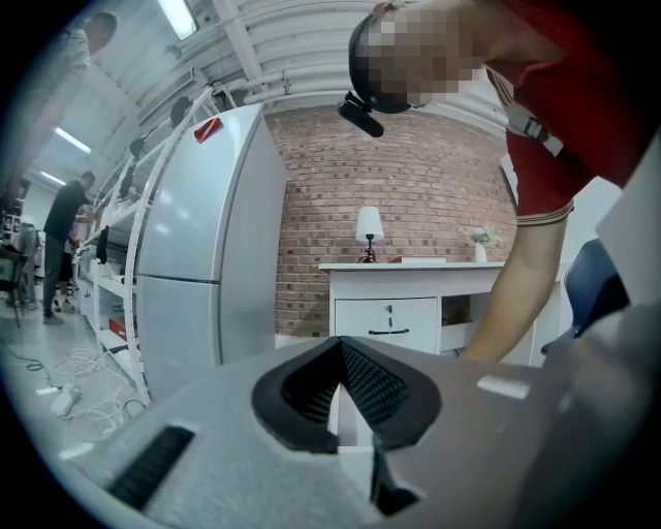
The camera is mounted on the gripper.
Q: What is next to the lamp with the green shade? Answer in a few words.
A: The lampshade is white, not green; a flat red-and-white item is beside it.
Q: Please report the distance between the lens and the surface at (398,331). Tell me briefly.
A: Roughly 395 mm.
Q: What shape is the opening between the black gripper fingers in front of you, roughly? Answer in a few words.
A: Roughly an upside-down V
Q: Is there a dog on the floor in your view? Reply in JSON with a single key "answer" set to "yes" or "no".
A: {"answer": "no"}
